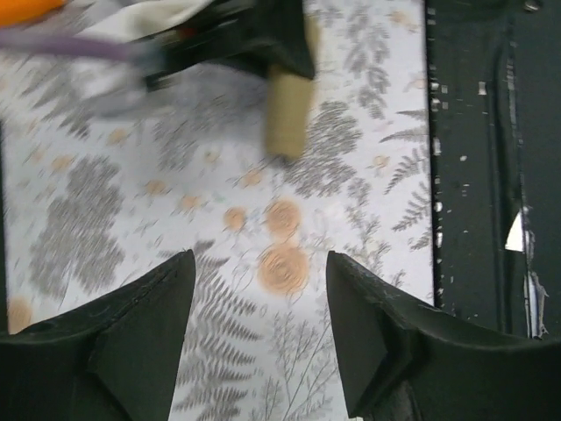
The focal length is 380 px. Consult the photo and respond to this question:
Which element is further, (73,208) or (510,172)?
(73,208)

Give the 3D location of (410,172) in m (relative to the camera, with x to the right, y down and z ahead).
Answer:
(0.102, -0.030, 0.303)

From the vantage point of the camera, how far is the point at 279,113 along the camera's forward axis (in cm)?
28.5

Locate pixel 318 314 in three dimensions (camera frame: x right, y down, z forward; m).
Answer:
(0.029, 0.080, 0.292)

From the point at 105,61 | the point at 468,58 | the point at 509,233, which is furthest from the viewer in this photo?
the point at 468,58

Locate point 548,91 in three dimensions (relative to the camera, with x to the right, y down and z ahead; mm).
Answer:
(206, -92, 300)

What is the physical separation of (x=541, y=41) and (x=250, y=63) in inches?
9.12

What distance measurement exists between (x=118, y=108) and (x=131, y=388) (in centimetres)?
13.7

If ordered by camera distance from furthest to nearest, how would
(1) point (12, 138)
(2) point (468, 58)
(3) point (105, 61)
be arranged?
(1) point (12, 138) > (2) point (468, 58) > (3) point (105, 61)

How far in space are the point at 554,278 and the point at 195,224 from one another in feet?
0.893

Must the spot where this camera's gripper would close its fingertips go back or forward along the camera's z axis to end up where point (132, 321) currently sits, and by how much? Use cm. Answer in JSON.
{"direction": "back", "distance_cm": 6.8}

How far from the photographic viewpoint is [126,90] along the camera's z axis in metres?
0.167

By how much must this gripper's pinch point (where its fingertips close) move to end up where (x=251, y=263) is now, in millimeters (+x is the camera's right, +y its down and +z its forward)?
(-15, 22, 155)

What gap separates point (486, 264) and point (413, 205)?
0.067m

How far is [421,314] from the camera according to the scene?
0.280ft

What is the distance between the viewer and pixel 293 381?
0.285 m

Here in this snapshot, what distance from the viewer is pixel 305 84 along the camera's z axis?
29.6 centimetres

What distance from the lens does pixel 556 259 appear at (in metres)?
0.279

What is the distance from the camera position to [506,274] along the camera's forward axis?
0.283 m

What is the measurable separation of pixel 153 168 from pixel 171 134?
0.034m

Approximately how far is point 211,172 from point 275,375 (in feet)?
0.563

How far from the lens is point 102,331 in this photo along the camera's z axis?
0.070m

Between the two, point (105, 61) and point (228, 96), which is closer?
point (105, 61)

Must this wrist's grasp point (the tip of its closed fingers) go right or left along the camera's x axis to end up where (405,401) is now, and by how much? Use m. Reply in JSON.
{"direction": "right", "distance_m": 0.031}

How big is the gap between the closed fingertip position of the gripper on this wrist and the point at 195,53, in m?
0.131

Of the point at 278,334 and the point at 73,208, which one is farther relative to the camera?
the point at 73,208

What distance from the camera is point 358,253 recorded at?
29.7 cm
